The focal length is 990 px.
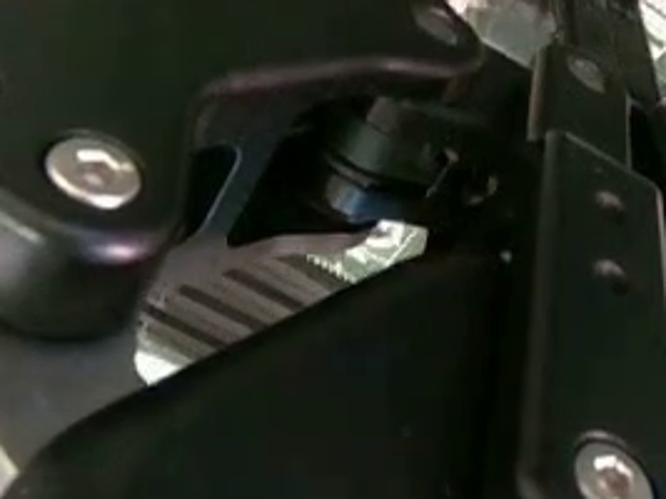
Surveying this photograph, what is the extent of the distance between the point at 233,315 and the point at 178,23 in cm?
12.9

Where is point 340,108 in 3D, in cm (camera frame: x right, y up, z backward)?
(0.1, 1.6, -11.2)

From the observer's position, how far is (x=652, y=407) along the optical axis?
0.248ft

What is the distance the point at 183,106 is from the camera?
0.291 feet

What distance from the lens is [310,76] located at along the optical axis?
101mm

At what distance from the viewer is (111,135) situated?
0.082 m

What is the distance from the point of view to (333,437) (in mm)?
72

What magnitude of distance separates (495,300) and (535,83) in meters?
0.040

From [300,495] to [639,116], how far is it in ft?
0.252

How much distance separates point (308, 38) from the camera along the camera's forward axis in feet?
0.342

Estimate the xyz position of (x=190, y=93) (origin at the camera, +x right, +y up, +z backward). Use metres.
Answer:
(-0.012, 0.014, -0.090)

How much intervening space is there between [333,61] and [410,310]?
3.1 cm

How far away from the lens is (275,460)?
69 millimetres

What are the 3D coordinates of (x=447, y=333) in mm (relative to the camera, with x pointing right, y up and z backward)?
(10, -7, -84)

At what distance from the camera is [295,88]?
10.0 cm

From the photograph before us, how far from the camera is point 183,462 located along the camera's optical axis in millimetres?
66

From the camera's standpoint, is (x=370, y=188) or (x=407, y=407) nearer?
(x=407, y=407)
